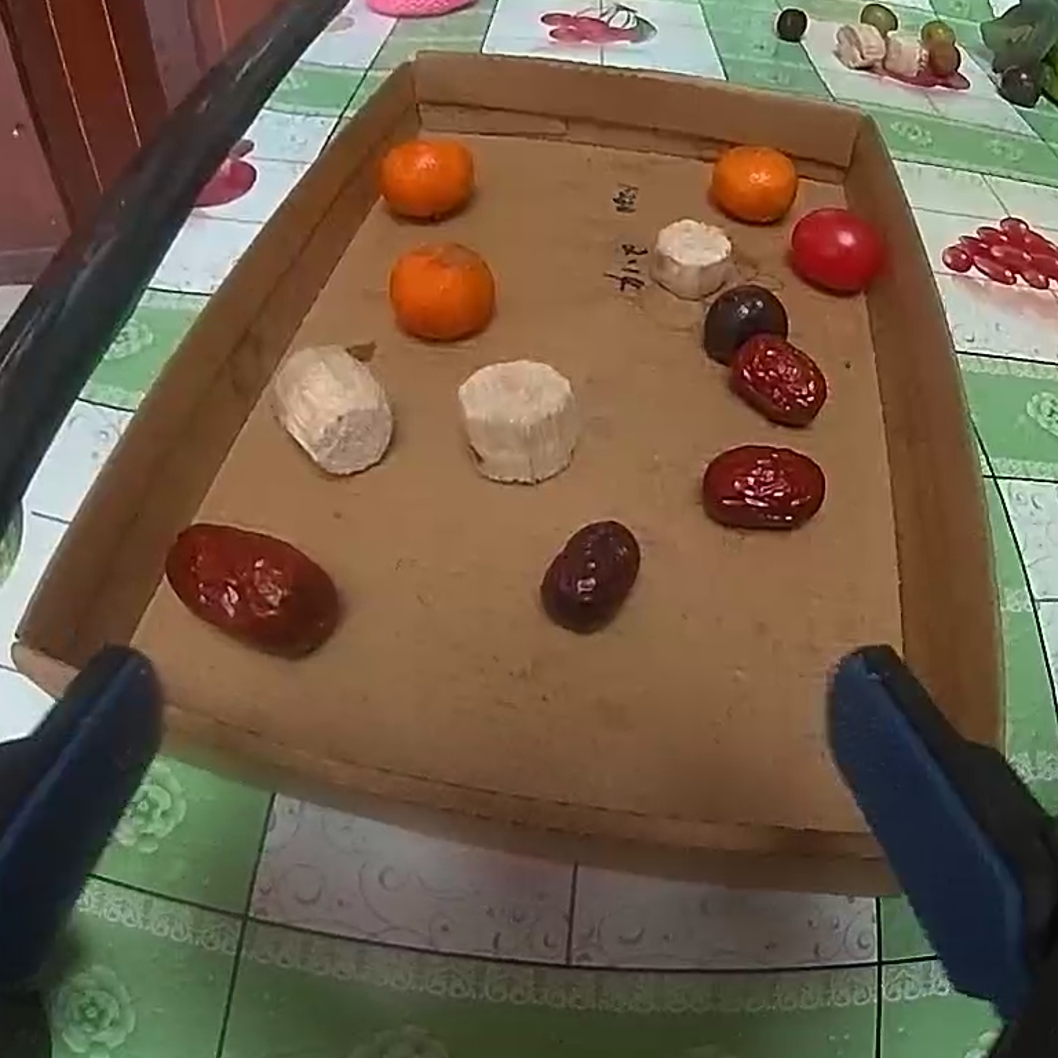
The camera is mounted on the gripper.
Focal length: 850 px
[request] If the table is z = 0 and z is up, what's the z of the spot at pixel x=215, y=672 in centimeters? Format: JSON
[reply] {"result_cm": 0.0}
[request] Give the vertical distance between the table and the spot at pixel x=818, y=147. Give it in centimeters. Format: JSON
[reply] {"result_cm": 1.7}
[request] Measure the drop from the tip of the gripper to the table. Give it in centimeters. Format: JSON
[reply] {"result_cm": 6.3}
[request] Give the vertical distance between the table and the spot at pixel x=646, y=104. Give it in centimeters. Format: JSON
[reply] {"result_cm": 2.3}
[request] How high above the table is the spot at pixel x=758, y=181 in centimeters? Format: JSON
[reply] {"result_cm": 2.1}
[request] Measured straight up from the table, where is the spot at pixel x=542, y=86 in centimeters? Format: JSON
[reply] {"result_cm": 2.5}
